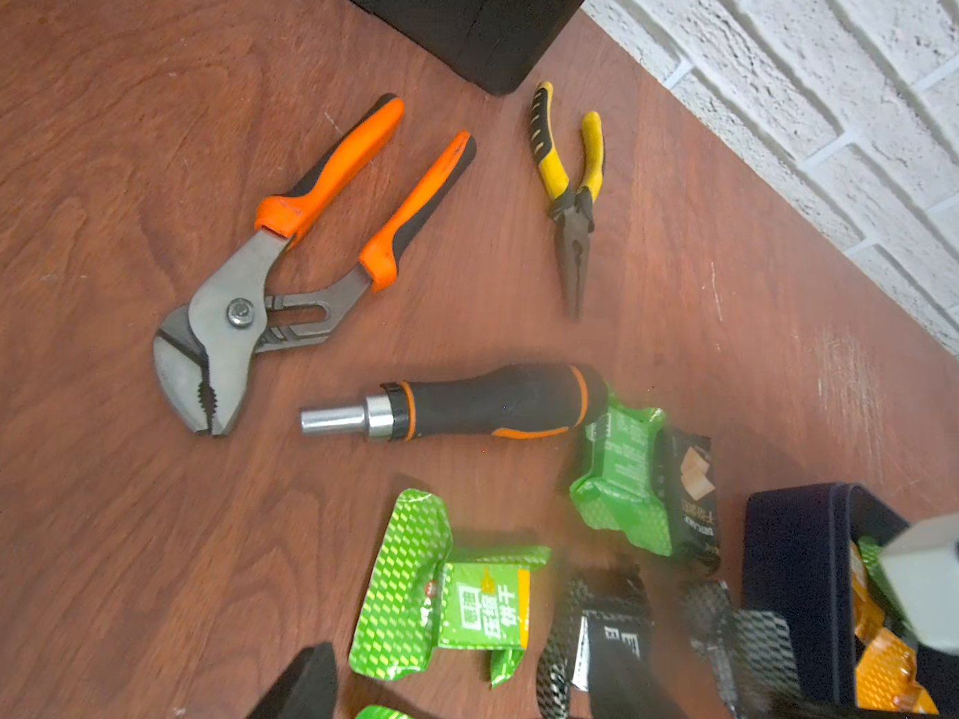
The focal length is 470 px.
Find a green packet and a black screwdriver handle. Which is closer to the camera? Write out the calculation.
Green packet: pixel (446, 598), depth ≈ 18.9 cm
Black screwdriver handle: pixel (534, 399), depth ≈ 22.0 cm
Depths: 18.9 < 22.0
Closer: green packet
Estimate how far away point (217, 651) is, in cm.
16.5
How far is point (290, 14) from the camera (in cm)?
25.4
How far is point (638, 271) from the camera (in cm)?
34.1
